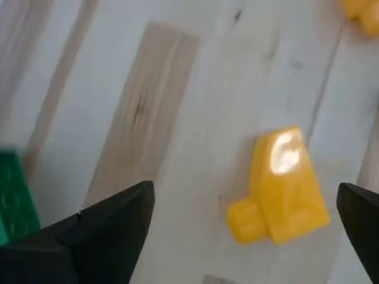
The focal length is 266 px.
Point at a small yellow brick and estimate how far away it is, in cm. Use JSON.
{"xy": [283, 195], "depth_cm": 15.8}
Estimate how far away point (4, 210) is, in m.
0.140
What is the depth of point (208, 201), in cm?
17.9
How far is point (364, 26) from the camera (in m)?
0.186
